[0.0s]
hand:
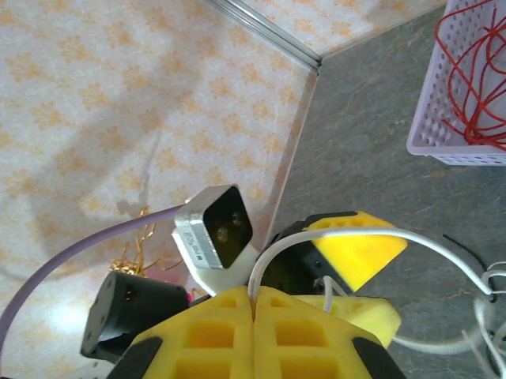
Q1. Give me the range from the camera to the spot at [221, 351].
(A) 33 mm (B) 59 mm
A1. (B)

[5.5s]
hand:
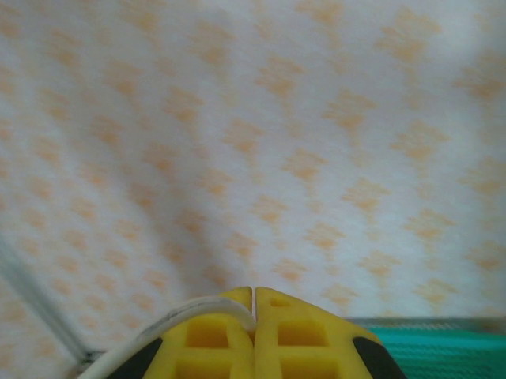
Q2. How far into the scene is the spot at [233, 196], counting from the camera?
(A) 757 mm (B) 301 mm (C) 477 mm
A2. (C)

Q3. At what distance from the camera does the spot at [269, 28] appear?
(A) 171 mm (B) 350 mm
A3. (B)

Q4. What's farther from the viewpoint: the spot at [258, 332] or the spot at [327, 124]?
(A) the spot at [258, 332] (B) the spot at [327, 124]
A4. (B)

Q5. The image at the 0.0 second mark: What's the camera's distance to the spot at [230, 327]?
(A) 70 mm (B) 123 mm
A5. (A)

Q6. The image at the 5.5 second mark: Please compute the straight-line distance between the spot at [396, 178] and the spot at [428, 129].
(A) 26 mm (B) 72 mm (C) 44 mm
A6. (B)

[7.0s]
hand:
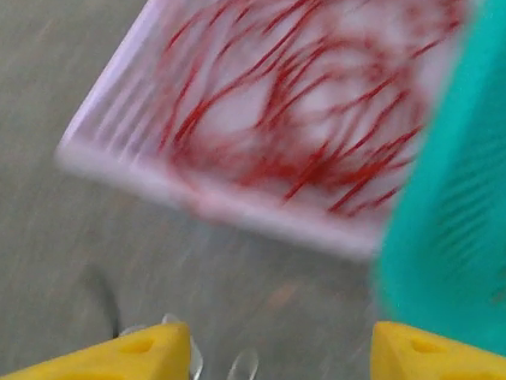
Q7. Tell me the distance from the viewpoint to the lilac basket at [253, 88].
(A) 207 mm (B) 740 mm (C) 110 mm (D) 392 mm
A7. (D)

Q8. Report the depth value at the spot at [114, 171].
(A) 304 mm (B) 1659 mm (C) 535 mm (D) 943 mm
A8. (A)

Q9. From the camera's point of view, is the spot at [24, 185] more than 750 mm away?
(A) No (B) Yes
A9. (A)

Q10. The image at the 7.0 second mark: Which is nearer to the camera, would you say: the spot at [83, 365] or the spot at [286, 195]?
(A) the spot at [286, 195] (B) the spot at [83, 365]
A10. (B)

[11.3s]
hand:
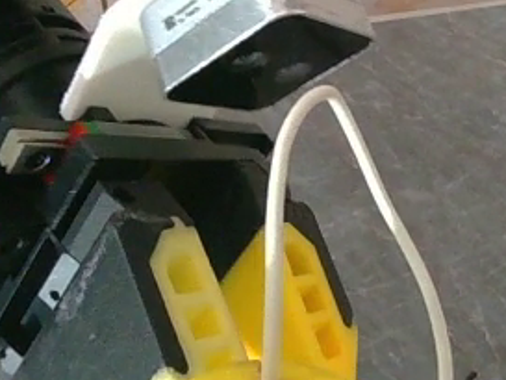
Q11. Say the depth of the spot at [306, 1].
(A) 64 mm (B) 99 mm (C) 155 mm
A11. (C)

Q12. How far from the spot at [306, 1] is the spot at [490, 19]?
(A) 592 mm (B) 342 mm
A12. (A)

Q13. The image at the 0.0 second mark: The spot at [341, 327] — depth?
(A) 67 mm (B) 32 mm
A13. (A)

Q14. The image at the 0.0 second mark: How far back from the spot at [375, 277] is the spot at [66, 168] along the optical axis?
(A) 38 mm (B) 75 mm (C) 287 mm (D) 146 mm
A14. (D)

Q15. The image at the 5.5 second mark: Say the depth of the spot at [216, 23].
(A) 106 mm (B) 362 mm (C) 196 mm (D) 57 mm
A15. (B)

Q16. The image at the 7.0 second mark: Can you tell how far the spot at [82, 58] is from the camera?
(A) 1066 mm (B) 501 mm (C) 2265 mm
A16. (B)

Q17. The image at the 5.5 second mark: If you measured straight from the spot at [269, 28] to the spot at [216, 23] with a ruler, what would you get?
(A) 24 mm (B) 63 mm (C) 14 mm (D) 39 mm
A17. (B)

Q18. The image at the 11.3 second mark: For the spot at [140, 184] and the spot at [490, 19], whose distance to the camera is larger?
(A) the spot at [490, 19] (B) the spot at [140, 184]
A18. (A)

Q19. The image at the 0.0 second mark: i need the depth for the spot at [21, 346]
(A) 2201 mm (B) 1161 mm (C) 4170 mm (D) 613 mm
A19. (D)

